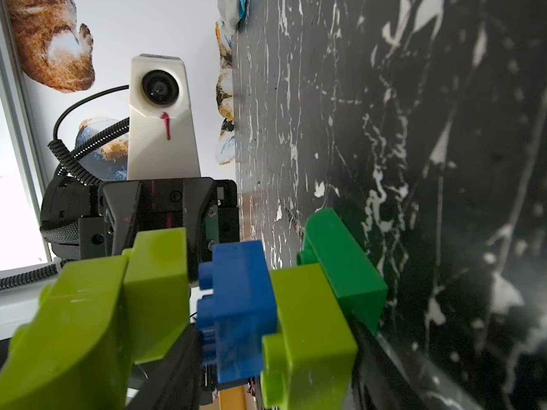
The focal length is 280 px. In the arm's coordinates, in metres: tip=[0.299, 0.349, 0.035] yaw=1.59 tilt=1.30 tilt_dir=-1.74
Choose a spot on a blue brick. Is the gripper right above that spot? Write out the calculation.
Blue brick: at (236, 313)
Going straight down, the gripper lands at: (281, 337)
Gap right in the picture ≈ 0.011 m (as if seen from straight overhead; perspective puts the point's pixel left of the landing spot)
Gap up in the picture ≈ 0.022 m
Picture right, in the arm's axes = (cos(yaw), sin(yaw)) = (cos(1.59), sin(1.59)) = (-0.019, 1.000)
Picture up, in the arm's axes = (-sin(yaw), cos(yaw)) = (-1.000, -0.019)
Move = gap right · picture right + gap up · picture up = 0.011 · (-0.019, 1.000) + 0.022 · (-1.000, -0.019) = (-0.022, 0.011) m
New position = tip + move = (0.299, 0.349) + (-0.022, 0.011) = (0.277, 0.360) m
Length of the move = √((-0.022)² + 0.011²) = 0.025 m
Lined up (within 0.02 m)? 0.025 ≥ 0.02, so no
